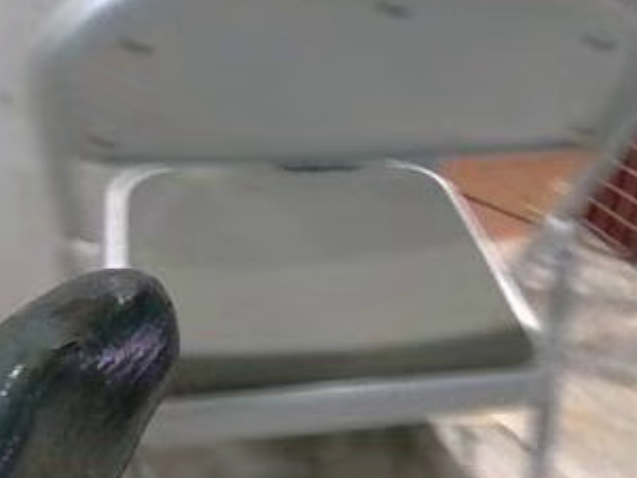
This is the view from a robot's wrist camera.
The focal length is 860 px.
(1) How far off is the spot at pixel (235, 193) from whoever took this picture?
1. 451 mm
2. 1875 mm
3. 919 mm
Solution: 3. 919 mm
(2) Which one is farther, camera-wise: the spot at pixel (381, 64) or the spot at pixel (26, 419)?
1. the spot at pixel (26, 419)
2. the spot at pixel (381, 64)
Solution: 2. the spot at pixel (381, 64)
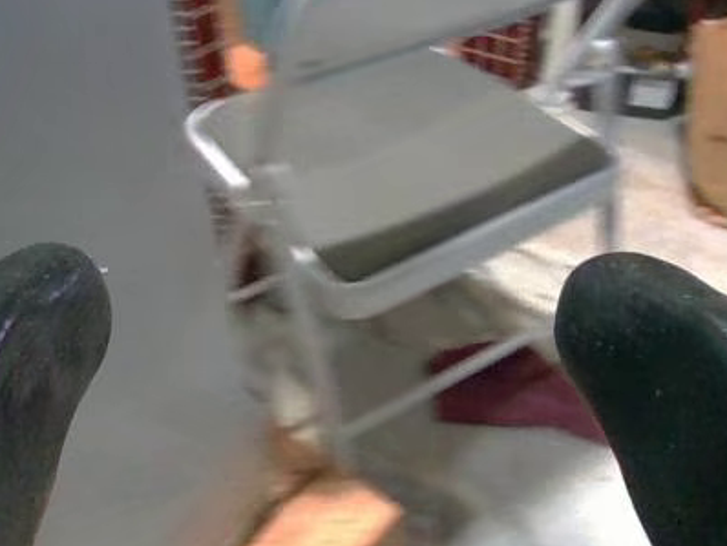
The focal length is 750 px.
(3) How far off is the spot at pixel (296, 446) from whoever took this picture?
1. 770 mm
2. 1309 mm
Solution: 1. 770 mm
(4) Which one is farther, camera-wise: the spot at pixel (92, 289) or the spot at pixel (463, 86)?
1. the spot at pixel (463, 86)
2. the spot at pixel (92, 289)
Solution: 1. the spot at pixel (463, 86)
